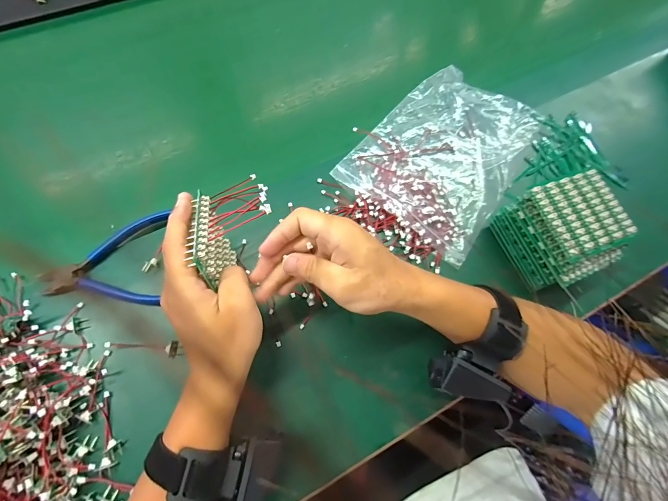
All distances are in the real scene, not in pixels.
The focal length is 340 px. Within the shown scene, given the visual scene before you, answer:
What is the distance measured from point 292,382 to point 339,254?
145mm

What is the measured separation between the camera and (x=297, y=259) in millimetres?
275

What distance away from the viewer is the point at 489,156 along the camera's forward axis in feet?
1.378

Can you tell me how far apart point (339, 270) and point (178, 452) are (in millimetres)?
172

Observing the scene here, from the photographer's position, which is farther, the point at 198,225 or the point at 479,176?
the point at 479,176

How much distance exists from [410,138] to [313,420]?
0.335 meters

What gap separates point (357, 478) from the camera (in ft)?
1.529

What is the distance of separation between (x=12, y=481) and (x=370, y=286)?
320mm

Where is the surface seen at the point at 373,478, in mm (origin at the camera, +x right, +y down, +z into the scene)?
(53, 311, 464)

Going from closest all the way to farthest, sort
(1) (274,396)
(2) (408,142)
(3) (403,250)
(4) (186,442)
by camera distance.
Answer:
1. (4) (186,442)
2. (1) (274,396)
3. (3) (403,250)
4. (2) (408,142)

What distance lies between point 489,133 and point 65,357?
20.70 inches

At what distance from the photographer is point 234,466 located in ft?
0.863

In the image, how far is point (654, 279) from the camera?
2.349ft

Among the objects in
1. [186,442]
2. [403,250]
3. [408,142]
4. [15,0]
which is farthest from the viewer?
[15,0]

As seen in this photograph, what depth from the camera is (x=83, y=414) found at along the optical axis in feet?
0.968

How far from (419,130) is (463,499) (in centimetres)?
46.4

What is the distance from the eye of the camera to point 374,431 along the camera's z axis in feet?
1.040

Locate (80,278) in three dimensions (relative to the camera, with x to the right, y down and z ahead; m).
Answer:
(-0.248, 0.027, 0.333)

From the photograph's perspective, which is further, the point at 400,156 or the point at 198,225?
the point at 400,156

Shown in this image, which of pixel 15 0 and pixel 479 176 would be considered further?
pixel 15 0

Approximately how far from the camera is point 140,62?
600 millimetres

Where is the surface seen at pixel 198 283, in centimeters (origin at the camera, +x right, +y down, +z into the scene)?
(-10.0, 2.4, 25.1)

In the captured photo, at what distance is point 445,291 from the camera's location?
279mm
